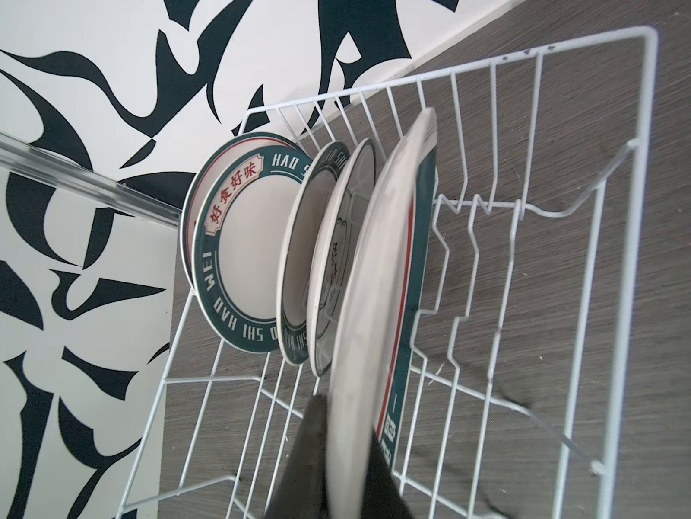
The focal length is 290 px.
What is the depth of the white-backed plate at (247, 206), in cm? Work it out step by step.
Physical size ≈ 14.8 cm
Edge pixels: (227, 341), (261, 148)
Size in pixels = √((261 − 227)² + (341 − 148)²) = 196 px
Distance = focal length × physical size ÷ size in pixels = 290 × 14.8 ÷ 196 = 21.9 cm
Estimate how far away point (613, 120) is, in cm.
24.1
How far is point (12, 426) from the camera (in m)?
0.374
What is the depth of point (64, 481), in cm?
39.9
